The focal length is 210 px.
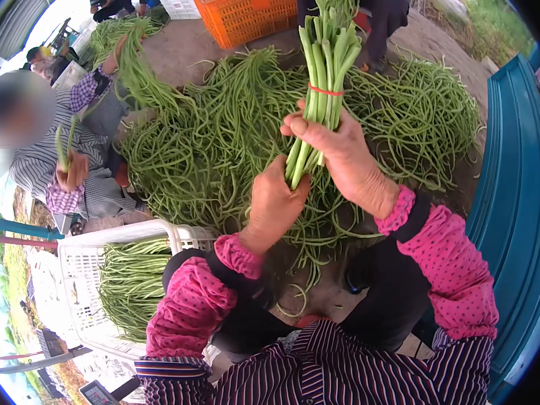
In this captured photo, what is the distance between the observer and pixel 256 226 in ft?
0.843

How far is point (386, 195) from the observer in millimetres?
195

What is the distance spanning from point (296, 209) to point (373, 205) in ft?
0.322

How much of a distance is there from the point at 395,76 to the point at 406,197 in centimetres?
88.9

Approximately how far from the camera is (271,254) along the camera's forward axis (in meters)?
0.679

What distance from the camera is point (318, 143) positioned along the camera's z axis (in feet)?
0.612

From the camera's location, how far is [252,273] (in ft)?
0.837

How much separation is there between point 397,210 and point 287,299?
571mm

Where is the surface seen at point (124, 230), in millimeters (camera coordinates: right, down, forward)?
(-383, 77, 449)

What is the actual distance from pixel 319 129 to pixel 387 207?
0.110 meters

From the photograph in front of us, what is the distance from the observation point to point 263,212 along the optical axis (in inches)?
10.17

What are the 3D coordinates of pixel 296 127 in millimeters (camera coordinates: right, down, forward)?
(25, -70, 186)

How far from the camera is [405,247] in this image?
213 mm

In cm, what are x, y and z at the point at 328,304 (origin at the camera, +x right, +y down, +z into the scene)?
(20.3, 34.5, 62.6)

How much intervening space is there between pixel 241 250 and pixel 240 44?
105.1 cm

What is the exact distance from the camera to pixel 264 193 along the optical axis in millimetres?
258

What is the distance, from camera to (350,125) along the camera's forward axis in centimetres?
20.5

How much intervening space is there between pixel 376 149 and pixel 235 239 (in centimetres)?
68.4
